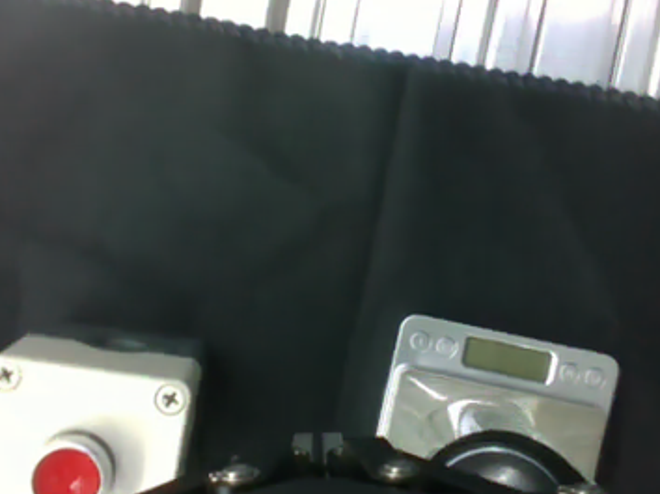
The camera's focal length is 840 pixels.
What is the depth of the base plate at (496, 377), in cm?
39.4
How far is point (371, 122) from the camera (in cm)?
39.2
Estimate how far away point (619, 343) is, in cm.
40.1
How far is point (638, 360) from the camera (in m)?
0.402
